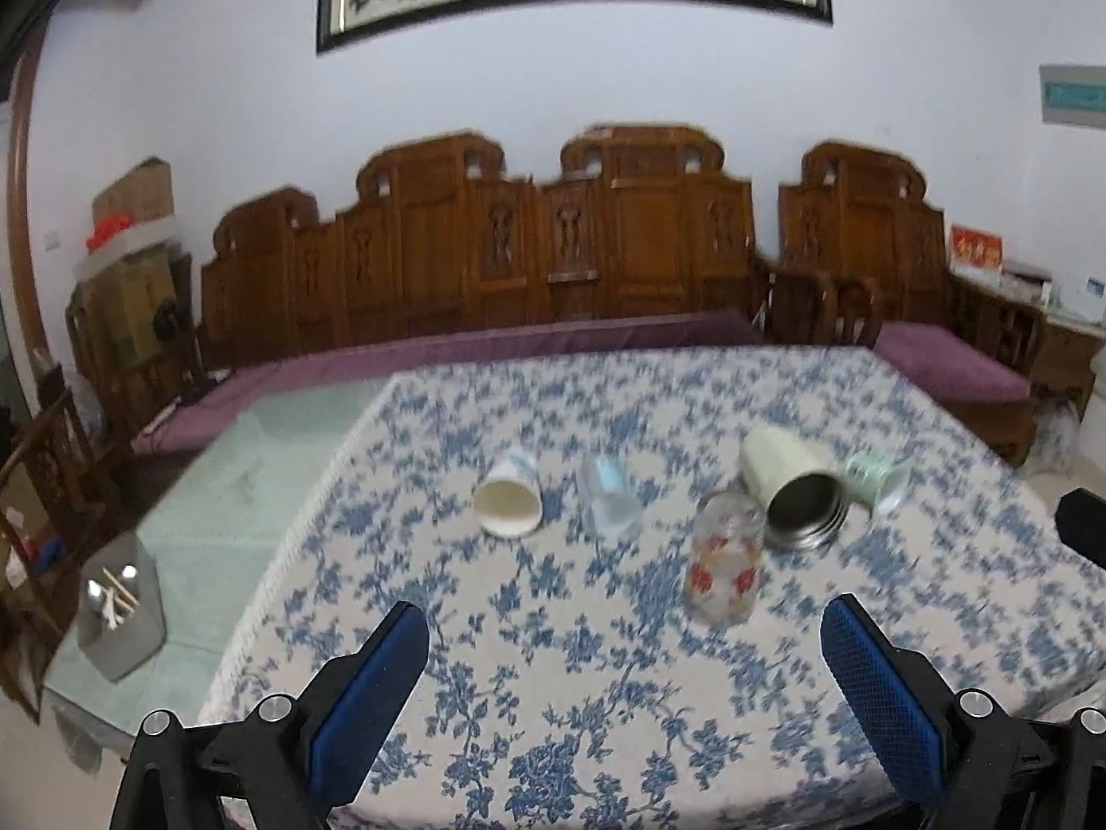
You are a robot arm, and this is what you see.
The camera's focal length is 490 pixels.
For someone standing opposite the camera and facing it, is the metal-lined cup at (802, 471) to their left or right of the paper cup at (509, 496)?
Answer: Left.
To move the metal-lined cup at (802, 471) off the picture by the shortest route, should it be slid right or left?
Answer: Right.
